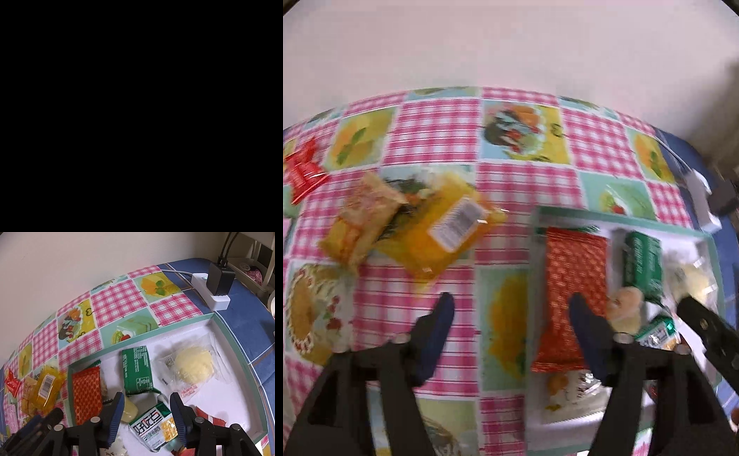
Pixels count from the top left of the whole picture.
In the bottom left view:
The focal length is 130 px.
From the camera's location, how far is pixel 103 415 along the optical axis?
7.9 centimetres

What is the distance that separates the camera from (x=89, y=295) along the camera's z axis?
0.34m

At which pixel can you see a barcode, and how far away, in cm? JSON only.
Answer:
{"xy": [46, 390], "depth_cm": 20.0}

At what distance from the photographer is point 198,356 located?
0.15 metres

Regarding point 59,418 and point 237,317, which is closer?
point 59,418

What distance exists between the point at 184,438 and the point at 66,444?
73mm

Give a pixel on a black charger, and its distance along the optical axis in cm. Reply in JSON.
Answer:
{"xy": [220, 283], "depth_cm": 19.1}

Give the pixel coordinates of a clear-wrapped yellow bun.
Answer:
(194,368)

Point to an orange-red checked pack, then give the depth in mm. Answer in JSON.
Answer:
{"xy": [87, 396], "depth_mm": 175}

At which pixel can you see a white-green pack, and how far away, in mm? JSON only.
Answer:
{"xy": [156, 429], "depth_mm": 135}

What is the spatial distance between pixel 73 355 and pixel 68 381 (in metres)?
0.08

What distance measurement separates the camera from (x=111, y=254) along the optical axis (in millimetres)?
305

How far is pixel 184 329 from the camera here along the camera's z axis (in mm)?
221

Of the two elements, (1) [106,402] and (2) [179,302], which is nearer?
(1) [106,402]

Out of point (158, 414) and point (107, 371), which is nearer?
point (158, 414)

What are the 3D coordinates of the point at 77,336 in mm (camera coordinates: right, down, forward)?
(-146, -21, 290)

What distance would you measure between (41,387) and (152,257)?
1.512 feet

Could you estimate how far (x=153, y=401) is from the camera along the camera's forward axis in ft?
0.59

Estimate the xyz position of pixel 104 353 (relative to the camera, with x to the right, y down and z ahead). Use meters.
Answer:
(-0.058, 0.017, 0.222)

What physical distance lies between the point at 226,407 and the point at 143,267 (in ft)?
1.40

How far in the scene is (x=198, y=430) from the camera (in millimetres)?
58

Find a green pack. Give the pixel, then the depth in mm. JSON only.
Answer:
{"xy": [137, 370], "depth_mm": 184}

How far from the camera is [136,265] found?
0.35 metres
